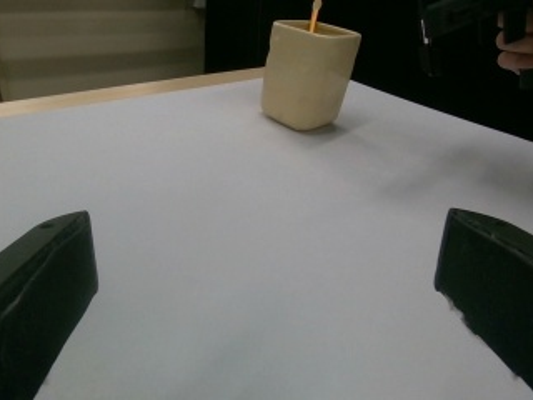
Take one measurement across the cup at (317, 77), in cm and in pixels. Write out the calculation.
Real span ≈ 9.8 cm
Edges: (266, 65), (346, 85)
Span in the image = √((346 - 266)² + (85 - 65)²) = 82 px
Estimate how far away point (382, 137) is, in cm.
45.4
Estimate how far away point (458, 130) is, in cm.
50.9
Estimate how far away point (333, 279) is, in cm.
23.9
